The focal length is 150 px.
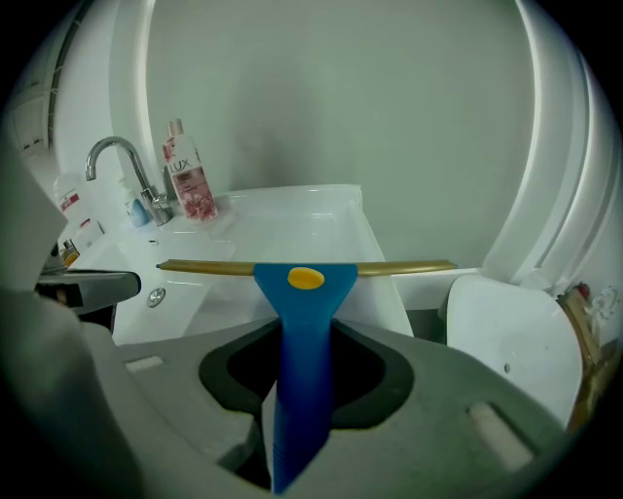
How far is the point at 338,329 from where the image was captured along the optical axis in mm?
84

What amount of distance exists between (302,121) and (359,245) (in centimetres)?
34.0

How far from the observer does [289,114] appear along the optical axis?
11.39 inches

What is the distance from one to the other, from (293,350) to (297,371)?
1.4 centimetres

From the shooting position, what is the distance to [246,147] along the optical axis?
347 millimetres

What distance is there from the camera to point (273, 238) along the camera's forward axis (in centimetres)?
24.8

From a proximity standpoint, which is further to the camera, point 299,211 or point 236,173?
point 236,173

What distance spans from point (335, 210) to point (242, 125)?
1.161ft

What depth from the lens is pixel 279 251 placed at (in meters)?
0.223

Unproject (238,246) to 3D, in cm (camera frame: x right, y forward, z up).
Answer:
(-12.8, 23.9, 0.4)

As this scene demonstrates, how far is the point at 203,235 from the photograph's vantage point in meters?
0.254

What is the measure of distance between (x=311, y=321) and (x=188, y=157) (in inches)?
12.87

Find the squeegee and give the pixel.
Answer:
(304,292)

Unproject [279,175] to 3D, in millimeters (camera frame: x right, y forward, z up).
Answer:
(-91, 389, 207)

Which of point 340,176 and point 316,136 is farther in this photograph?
point 340,176

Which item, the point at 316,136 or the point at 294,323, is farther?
the point at 316,136

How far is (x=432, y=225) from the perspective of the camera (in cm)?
40.1

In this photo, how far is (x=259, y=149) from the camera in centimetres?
34.9
